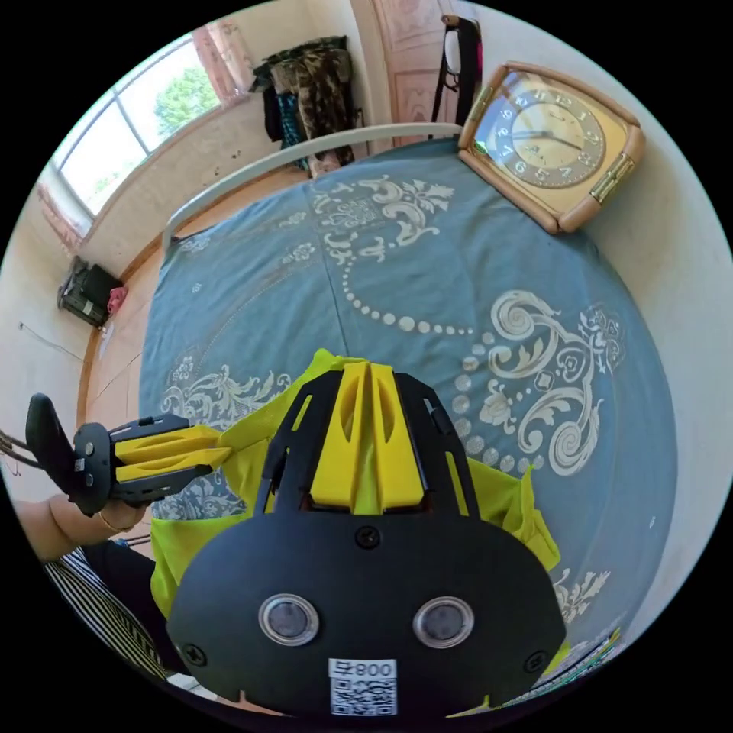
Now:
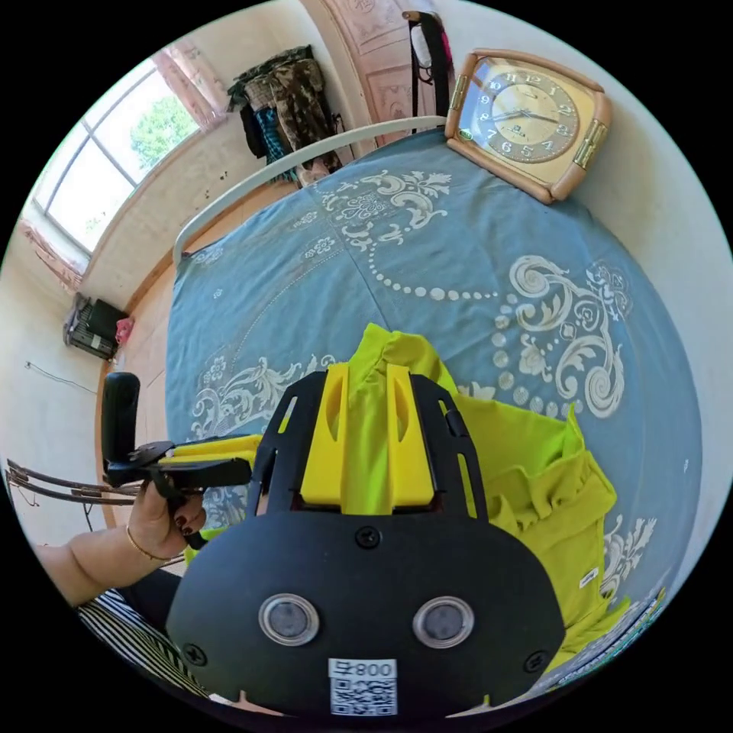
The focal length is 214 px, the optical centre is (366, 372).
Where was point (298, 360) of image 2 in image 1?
[256, 374]
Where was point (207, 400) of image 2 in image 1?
[174, 398]
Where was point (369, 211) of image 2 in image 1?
[358, 219]
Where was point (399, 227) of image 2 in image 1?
[384, 241]
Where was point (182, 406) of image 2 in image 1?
[152, 400]
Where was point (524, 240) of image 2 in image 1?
[516, 271]
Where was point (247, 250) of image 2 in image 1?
[231, 245]
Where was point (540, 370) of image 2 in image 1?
[502, 421]
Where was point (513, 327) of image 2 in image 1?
[482, 370]
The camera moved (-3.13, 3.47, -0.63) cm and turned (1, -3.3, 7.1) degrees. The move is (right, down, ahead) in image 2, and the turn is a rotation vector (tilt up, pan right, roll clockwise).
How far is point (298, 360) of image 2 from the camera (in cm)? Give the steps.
Same point in image 1: (256, 374)
Lens distortion: too large to triangulate
Depth by eye ≈ 23.8 cm
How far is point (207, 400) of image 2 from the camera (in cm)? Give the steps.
Same point in image 1: (174, 398)
Lens distortion: too large to triangulate
Depth by eye ≈ 25.2 cm
